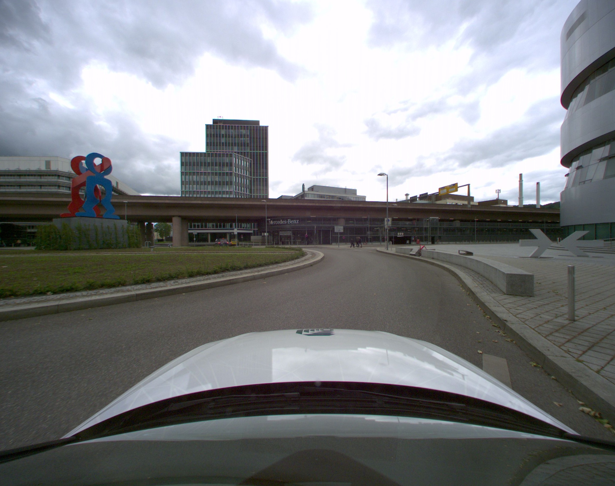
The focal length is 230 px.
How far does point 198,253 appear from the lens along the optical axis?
53.2 feet

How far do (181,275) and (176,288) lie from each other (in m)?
1.73

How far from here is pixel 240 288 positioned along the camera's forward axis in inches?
274

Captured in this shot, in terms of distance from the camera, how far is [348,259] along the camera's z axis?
1562 centimetres

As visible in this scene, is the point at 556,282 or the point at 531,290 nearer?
the point at 531,290

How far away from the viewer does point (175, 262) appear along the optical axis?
10.4 metres

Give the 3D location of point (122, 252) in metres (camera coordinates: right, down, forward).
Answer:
(-12.80, 0.71, 15.53)

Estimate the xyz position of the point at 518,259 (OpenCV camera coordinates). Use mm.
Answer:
(11852, 992, 13190)

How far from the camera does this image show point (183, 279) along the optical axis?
7.56 metres

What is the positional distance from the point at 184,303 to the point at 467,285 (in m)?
7.66

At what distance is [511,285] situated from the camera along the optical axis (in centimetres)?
551

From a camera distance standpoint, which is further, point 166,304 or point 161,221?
point 161,221

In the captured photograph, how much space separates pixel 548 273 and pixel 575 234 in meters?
12.9

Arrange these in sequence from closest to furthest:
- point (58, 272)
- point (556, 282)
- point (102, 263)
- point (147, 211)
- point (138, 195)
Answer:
1. point (556, 282)
2. point (58, 272)
3. point (102, 263)
4. point (138, 195)
5. point (147, 211)

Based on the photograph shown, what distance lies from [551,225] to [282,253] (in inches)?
4106

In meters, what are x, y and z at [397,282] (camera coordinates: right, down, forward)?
(2.96, 1.39, 7.96)

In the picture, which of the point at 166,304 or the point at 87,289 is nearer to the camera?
the point at 166,304

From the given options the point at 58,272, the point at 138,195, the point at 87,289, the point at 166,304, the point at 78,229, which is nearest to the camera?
the point at 166,304

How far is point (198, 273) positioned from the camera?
8.16 metres

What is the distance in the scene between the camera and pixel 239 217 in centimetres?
6491

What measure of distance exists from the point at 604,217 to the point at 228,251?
208ft

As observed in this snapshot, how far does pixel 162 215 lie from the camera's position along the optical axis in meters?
58.3

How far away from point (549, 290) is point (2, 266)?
17280mm
